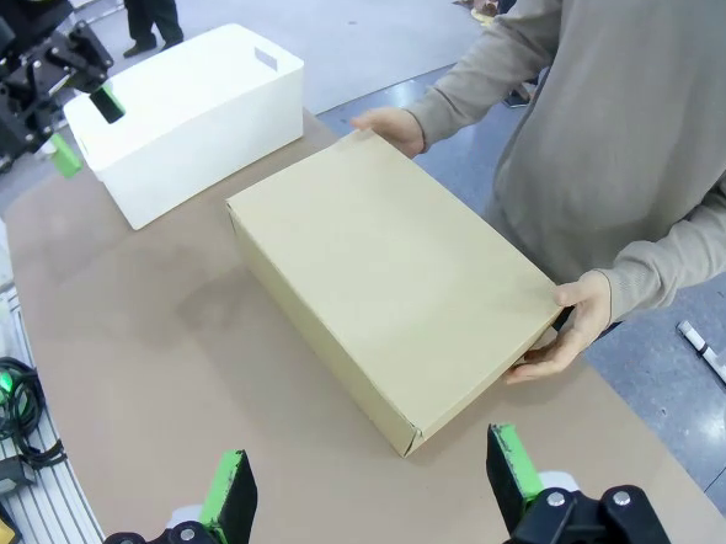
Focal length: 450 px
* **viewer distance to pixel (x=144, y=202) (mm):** 605
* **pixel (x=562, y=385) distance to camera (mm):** 499
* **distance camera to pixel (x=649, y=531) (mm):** 67
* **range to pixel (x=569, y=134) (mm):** 518
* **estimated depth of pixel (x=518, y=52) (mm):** 555
